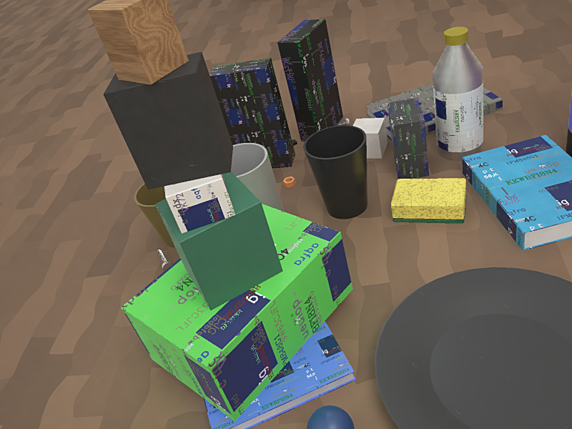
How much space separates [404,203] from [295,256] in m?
0.208

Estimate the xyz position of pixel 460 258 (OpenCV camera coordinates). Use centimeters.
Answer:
(20.5, 5.2, 63.5)

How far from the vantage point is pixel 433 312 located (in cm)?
56.7

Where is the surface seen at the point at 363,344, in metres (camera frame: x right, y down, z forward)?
(0.082, 0.138, 0.569)

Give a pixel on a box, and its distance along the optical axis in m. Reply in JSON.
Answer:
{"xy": [254, 108], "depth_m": 0.820}

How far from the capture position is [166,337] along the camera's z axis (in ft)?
1.638

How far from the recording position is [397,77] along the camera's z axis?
3.429 feet

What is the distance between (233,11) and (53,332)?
124.0cm

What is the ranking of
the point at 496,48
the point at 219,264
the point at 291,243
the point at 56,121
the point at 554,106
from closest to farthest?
1. the point at 219,264
2. the point at 291,243
3. the point at 554,106
4. the point at 496,48
5. the point at 56,121

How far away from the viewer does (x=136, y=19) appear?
37.5 centimetres

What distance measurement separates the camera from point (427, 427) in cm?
46.8

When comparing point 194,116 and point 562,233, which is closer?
point 194,116

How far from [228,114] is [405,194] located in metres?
0.306

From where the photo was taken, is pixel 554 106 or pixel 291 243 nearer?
pixel 291 243

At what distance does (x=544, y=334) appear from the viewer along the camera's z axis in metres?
0.525

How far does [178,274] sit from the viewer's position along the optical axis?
1.859 feet

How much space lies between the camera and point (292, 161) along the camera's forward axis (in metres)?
0.880

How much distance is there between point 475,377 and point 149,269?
450 millimetres

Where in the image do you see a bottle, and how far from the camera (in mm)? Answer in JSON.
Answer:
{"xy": [458, 98], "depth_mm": 725}

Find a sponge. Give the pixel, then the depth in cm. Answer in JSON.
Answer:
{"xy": [429, 201], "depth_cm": 68.1}
